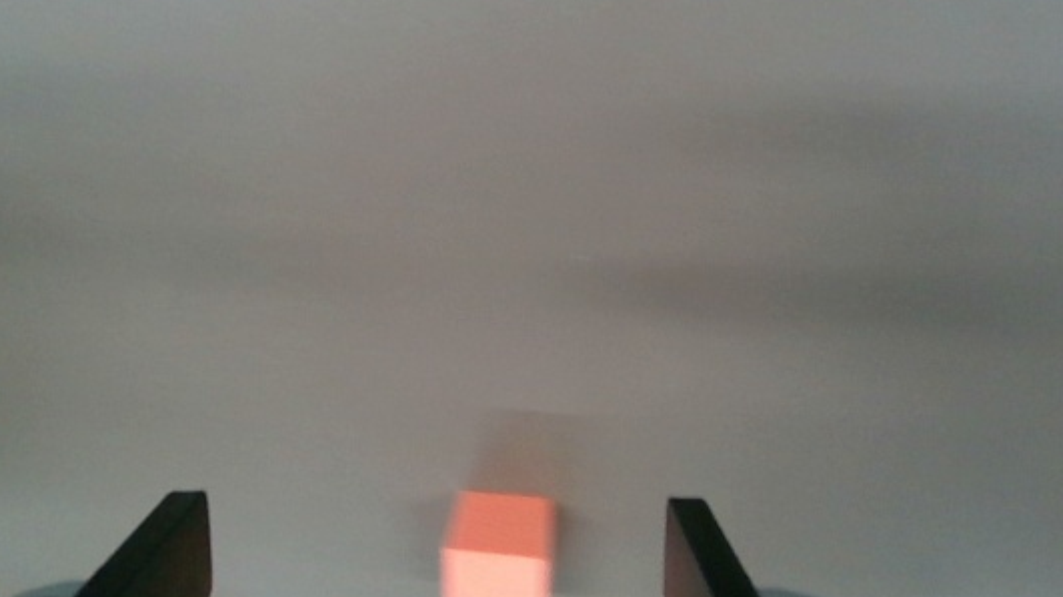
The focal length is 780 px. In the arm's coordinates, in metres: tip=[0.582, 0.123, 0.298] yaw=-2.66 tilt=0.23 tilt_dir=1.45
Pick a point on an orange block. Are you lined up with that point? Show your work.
Orange block: at (501, 535)
Spot straight below the gripper: (540, 176)
Error right in the picture ≈ -0.021 m
Error up in the picture ≈ -0.225 m
Picture right, in the arm's axes = (cos(yaw), sin(yaw)) = (cos(-2.66), sin(-2.66)) = (-0.886, -0.463)
Picture up, in the arm's axes = (-sin(yaw), cos(yaw)) = (0.463, -0.886)
Move = error right · picture right + error up · picture up = -0.021 · (-0.886, -0.463) + (-0.225) · (0.463, -0.886) = (-0.086, 0.209) m
Target = tip + move = (0.582, 0.123) + (-0.086, 0.209) = (0.496, 0.332) m
Length of the move = √((-0.086)² + 0.209²) = 0.226 m
Lined up (within 0.02 m)? 0.226 ≥ 0.02, so no
